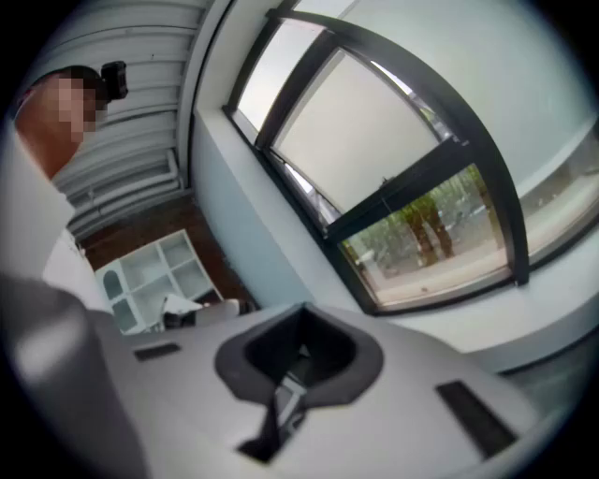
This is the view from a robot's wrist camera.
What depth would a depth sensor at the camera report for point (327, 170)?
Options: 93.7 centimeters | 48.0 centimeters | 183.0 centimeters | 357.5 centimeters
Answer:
93.7 centimeters
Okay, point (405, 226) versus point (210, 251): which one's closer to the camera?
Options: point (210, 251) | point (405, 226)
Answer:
point (405, 226)
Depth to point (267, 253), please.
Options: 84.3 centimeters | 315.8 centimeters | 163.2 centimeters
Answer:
84.3 centimeters
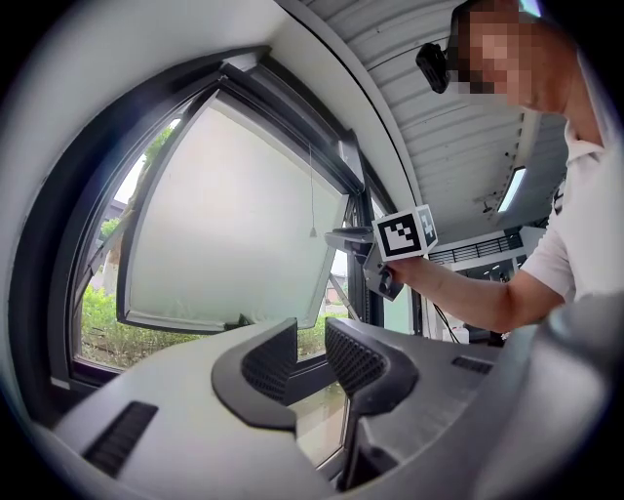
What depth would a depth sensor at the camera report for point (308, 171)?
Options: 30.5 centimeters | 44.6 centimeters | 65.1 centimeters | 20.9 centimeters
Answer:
65.1 centimeters
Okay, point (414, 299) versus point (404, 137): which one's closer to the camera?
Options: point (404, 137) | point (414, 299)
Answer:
point (404, 137)
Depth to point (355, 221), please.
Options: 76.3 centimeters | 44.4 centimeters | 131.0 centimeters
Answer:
76.3 centimeters
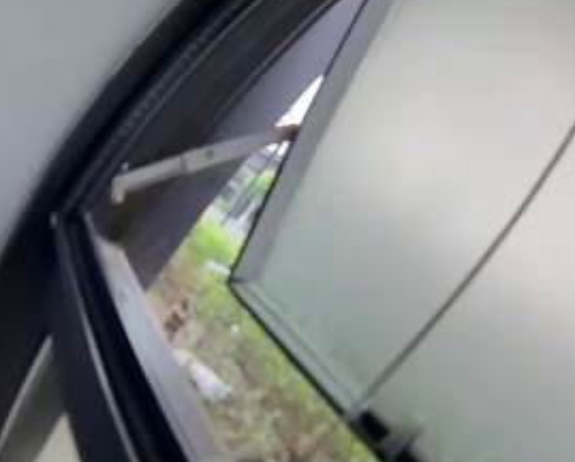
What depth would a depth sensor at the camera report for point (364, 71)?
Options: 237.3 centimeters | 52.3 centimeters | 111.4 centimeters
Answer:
52.3 centimeters
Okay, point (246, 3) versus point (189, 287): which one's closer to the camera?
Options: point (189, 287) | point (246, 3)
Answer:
point (246, 3)
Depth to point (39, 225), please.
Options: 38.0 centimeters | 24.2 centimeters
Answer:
38.0 centimeters
